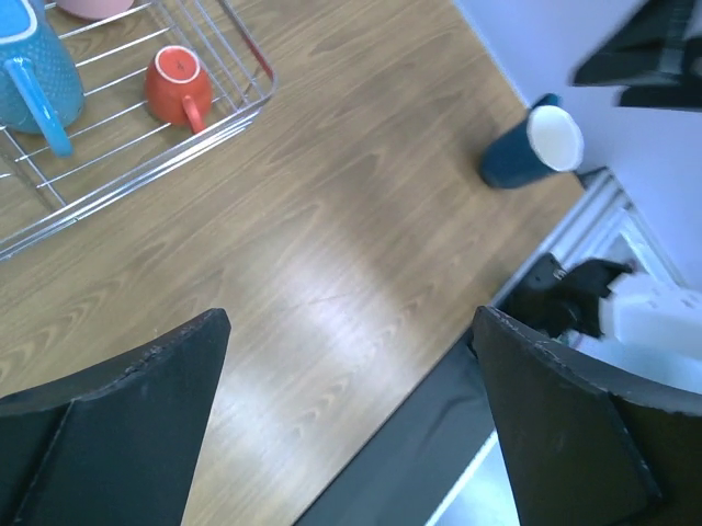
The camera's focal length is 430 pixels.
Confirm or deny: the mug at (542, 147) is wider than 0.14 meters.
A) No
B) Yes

A

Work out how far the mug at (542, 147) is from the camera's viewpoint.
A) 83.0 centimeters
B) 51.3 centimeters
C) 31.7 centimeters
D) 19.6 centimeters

B

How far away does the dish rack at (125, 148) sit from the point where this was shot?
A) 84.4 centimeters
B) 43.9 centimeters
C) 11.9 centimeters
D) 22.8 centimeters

B

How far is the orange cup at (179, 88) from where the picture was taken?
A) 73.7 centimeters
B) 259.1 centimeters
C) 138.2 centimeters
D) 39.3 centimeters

D

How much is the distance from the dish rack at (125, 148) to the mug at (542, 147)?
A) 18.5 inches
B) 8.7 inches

A

